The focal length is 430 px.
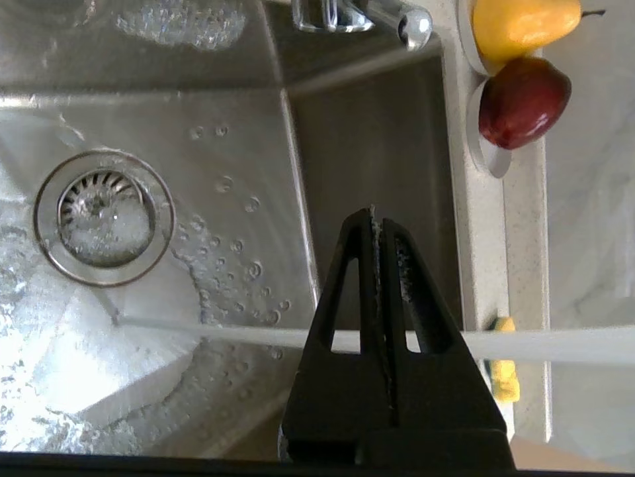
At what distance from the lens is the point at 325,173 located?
555 mm

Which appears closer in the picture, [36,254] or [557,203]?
[36,254]

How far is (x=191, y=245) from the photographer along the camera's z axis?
1.568 feet

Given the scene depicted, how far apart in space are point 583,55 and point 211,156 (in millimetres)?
413

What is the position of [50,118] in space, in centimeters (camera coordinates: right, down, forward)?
(-22.7, -10.2, 37.5)

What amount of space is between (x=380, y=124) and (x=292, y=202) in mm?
162

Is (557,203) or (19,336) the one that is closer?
(19,336)

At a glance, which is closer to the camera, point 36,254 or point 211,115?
point 36,254

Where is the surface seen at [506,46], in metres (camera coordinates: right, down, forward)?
(0.191, -0.193, 0.433)

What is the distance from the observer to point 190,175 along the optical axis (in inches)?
18.70

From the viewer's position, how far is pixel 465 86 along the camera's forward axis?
44.3 centimetres

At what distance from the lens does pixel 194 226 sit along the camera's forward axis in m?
0.480

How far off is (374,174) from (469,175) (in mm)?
110

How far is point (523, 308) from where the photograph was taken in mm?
535

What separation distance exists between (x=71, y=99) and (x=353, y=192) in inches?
12.06

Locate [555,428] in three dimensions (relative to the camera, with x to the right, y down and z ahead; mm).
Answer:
(315, 250, 555)

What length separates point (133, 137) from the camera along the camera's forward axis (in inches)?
16.81

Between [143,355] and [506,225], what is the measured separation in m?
0.436

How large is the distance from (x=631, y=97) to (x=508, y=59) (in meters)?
0.130

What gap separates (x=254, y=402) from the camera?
53.9 cm

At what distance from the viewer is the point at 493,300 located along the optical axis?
50.9cm
